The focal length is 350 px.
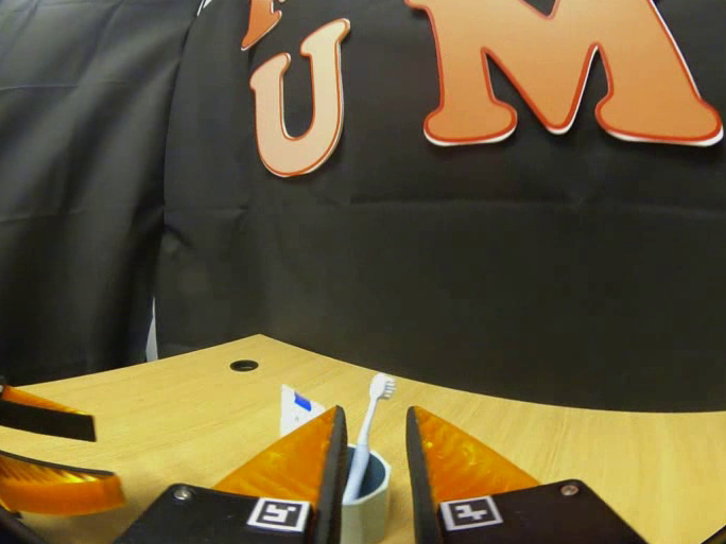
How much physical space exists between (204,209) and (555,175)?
27.68 inches

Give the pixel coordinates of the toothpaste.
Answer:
[295,408]

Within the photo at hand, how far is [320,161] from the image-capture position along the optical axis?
1.670 ft

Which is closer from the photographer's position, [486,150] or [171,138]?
[486,150]

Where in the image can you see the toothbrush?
[359,459]

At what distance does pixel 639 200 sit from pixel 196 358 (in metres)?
0.742

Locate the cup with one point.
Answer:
[367, 503]

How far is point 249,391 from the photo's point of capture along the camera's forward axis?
471mm

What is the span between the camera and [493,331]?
1.329ft

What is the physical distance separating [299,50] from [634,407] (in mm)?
830

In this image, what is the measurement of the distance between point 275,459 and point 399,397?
39.2 centimetres

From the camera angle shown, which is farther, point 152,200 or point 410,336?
point 152,200

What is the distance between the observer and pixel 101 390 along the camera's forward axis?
1.328 ft

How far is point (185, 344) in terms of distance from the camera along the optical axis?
77.4 cm

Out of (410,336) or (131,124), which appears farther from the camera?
(131,124)

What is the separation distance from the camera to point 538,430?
0.334 meters

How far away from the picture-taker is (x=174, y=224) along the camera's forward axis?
73.9 centimetres

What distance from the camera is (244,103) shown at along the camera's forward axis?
0.631 metres

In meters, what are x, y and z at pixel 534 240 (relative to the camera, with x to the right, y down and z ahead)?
(0.190, -0.040, 0.343)

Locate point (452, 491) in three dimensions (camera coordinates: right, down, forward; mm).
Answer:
(26, 75, 79)
